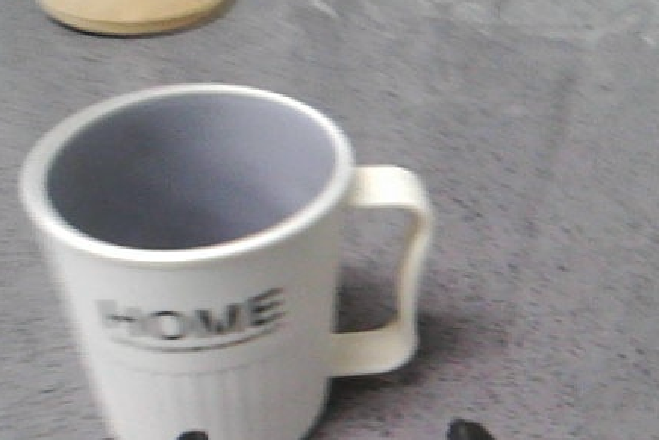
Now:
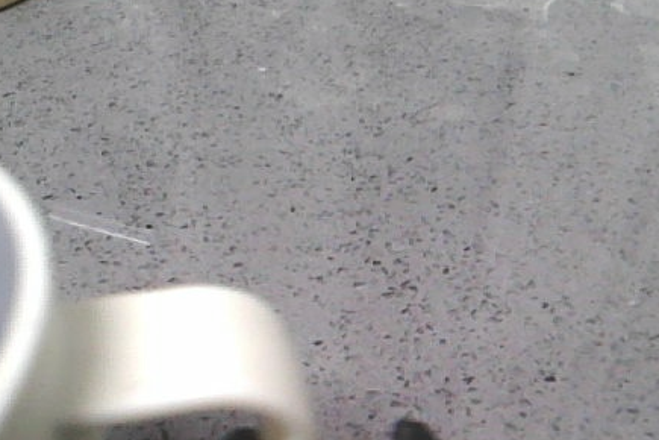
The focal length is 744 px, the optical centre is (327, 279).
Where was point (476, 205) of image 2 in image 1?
[526, 170]
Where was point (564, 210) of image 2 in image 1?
[586, 176]
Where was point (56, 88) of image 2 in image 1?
[242, 82]
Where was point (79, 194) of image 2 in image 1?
hidden
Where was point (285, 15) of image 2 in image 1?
[398, 37]
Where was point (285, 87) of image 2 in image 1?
[398, 88]
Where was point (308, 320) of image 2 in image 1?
hidden
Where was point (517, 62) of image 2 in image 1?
[566, 78]
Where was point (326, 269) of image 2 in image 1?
hidden
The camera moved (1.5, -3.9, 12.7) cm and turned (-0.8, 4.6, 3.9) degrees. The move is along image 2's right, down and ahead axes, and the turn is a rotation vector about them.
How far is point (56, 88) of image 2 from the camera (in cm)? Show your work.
In image 1: (242, 82)
Lens distortion: small
Corrected for the turn = (242, 82) rotated by (0.8, -4.6, -3.9) degrees = (167, 77)
Shift in x = 167 − 56 = 111 px
Pixels from centre = 167 − 327 = -160 px
Depth = (focal length × move right − pixels from centre × move ahead) ÷ shift = (744 × 1.5 − (-160) × 12.7) ÷ 111 = (1116 − (-2032)) ÷ 111 = 3148 ÷ 111 = 28.4 cm
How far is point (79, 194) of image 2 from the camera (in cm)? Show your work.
In image 1: hidden, so can't triangulate
Estimated depth ≈ 24.1 cm
